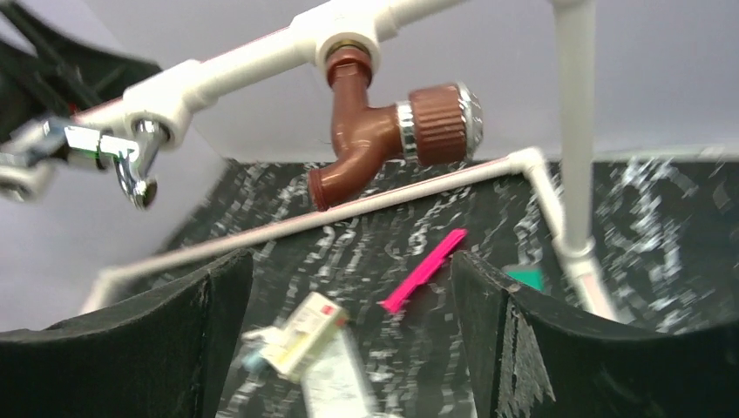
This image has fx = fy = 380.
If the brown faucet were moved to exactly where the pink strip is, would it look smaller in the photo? Yes
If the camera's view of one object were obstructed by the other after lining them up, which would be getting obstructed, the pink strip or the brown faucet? The pink strip
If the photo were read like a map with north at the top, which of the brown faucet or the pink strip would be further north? The brown faucet
